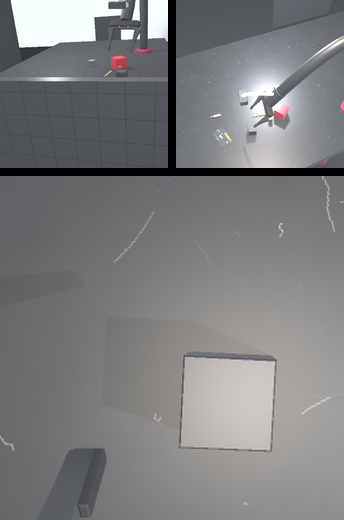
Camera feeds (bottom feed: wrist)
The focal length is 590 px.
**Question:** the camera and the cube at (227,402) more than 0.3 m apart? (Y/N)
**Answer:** N

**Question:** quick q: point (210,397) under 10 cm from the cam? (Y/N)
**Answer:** N

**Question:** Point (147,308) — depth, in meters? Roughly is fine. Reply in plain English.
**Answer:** Point (147,308) is at a depth of 0.26 m.

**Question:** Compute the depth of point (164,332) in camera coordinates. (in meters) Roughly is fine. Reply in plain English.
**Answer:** The camera is separated from point (164,332) by 0.26 m.

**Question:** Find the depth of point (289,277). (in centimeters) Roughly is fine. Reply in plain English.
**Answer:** The camera sees point (289,277) at a depth of 25 cm.

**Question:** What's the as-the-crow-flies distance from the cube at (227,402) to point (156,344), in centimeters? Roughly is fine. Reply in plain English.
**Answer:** A straight line from the cube at (227,402) to point (156,344) would be 5 cm long.

